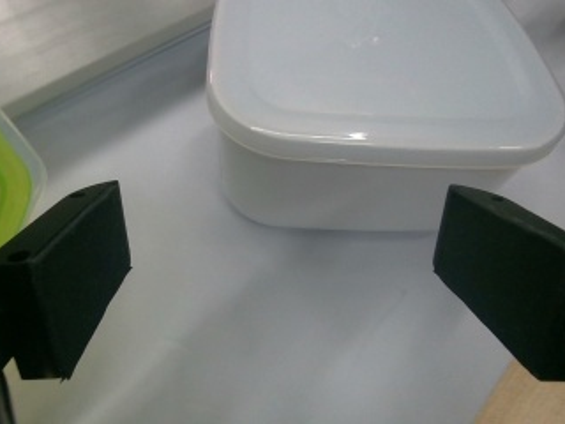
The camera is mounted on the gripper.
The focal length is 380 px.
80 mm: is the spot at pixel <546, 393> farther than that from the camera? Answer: yes
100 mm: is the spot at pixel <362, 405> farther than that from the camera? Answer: yes
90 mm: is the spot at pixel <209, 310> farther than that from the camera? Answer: yes
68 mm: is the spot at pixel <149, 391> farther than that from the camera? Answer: yes
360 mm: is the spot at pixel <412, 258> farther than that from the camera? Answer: no
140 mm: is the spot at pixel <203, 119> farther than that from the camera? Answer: yes
